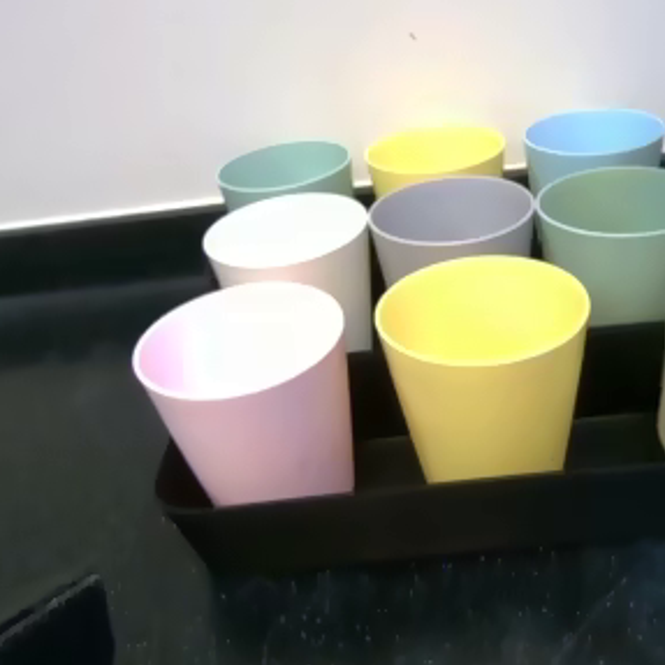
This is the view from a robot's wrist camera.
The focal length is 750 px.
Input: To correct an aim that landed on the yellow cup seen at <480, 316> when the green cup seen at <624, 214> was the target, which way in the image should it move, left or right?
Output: right
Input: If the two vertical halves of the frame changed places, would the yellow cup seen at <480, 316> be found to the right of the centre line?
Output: no
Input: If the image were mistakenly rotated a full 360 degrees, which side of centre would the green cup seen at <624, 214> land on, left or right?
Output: right
